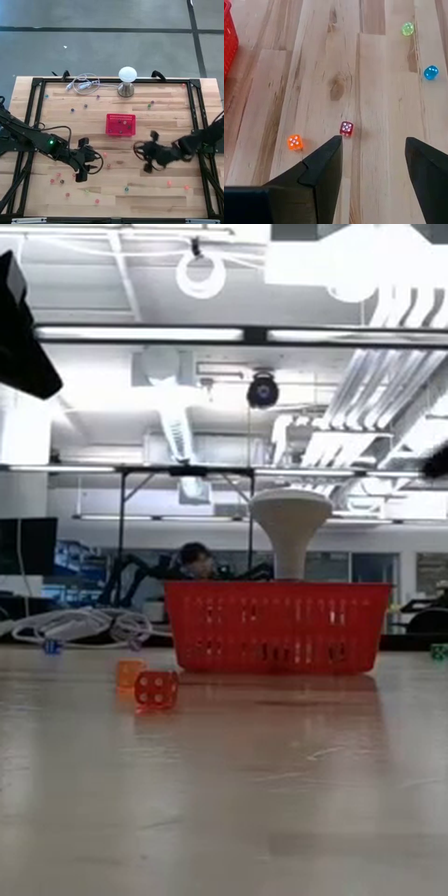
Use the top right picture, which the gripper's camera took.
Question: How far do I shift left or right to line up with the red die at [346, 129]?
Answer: Left: 0.021 metres

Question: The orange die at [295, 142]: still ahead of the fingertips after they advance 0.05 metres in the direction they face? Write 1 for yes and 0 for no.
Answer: 1

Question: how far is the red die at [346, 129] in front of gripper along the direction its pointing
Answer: 0.118 metres

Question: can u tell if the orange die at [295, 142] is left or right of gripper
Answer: Left

